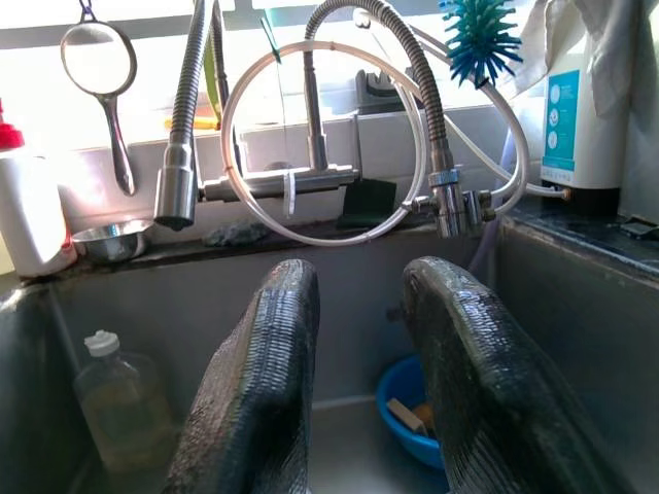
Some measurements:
Estimate the distance between the camera and the surface at (237, 38). Answer in meters. -> 0.482
Give the depth of the surface at (64, 434) relative to the camera. Answer in meters. -> 0.441
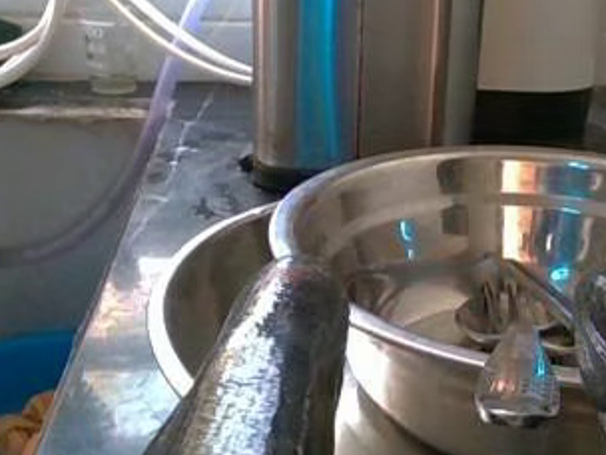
Estimate the distance between the camera and the surface at (222, 366). Answer in meters. -> 0.072
Give the depth of the surface at (545, 236) relative to the camera. Answer in meters. -> 0.237
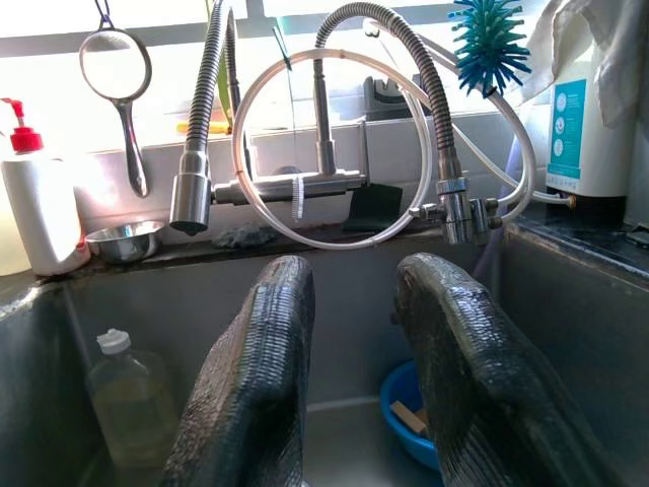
Estimate the distance between the camera and the surface at (421, 139). Answer in meters. -> 0.518
Give the depth of the surface at (573, 262) relative to the camera. Answer in meters. -> 0.367
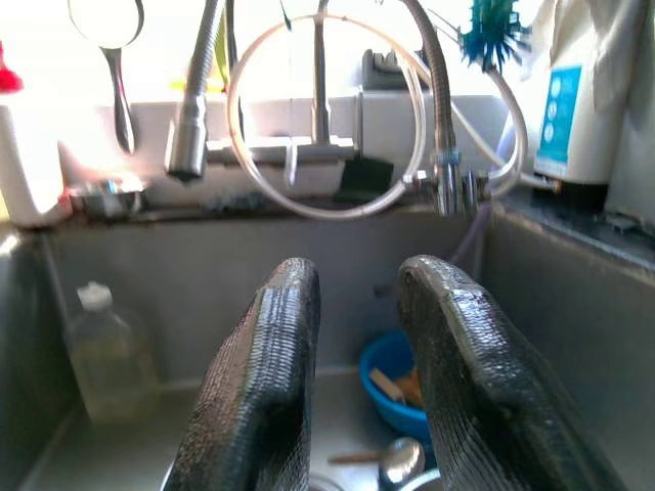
Estimate the distance between the camera and the surface at (464, 352). Answer in meters. -> 0.062
Give the depth of the surface at (78, 249) relative to the camera. Answer in meters. -> 0.463
